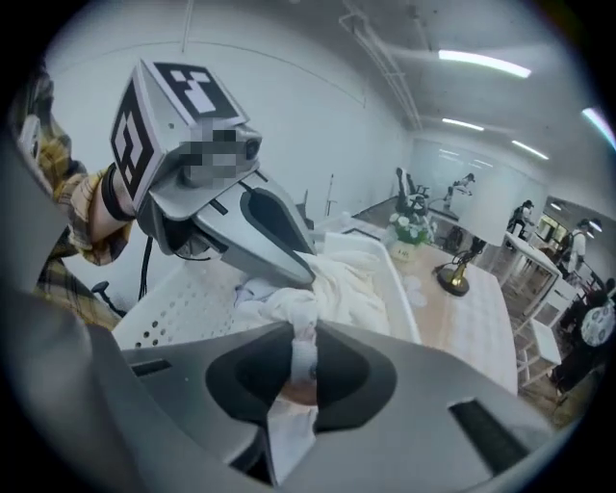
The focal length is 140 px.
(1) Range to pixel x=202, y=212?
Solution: 7.3 centimeters
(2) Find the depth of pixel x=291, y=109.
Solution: 109.7 centimeters
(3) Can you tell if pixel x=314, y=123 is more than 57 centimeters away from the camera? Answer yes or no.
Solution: Yes
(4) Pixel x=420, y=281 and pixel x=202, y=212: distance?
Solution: 57.0 centimeters
